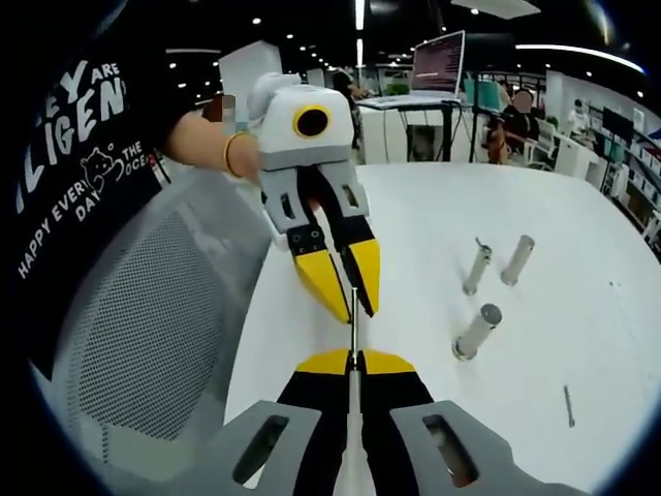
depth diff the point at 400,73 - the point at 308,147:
3.318 m.
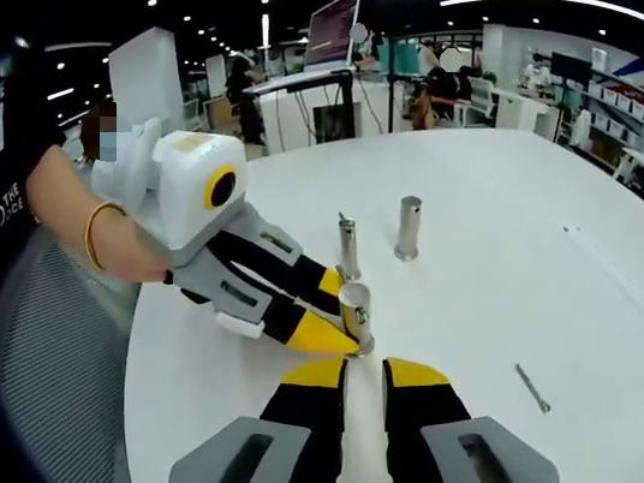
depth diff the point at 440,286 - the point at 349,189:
-0.168 m.
